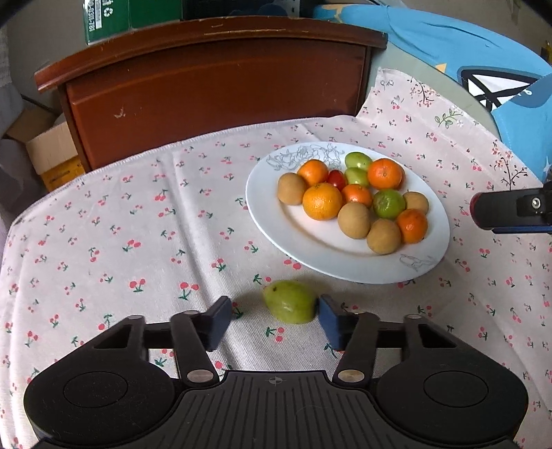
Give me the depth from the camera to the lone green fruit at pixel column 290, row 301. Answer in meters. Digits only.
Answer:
0.152
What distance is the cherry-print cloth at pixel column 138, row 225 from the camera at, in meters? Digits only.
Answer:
0.220
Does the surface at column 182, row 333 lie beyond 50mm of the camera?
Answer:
Yes.
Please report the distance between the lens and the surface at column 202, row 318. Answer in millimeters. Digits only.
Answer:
105
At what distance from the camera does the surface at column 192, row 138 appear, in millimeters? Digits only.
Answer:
315
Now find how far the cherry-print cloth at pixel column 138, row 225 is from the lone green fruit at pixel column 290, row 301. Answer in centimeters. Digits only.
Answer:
16.4
